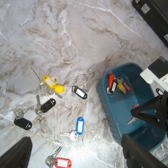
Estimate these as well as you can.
<question>From the wrist camera view, how far is the white insert at pixel (80, 92) from the fingertips?
A: 0.304 m
B: 0.216 m</question>
<answer>B: 0.216 m</answer>
<question>From the wrist camera view, how far is the blue tag at pixel (80, 126) from the fingertips?
A: 0.106 m
B: 0.203 m
C: 0.390 m</question>
<answer>B: 0.203 m</answer>
